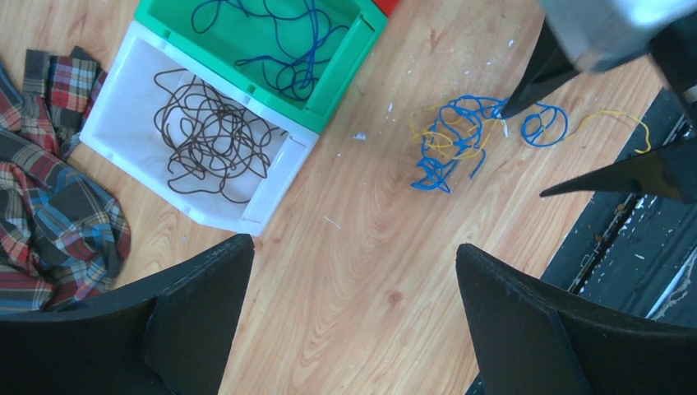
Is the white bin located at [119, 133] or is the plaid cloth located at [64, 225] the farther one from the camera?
plaid cloth
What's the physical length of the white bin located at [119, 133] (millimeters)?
186
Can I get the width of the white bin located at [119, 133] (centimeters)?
11.9
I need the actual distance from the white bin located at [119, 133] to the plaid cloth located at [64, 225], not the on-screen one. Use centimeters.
15.2
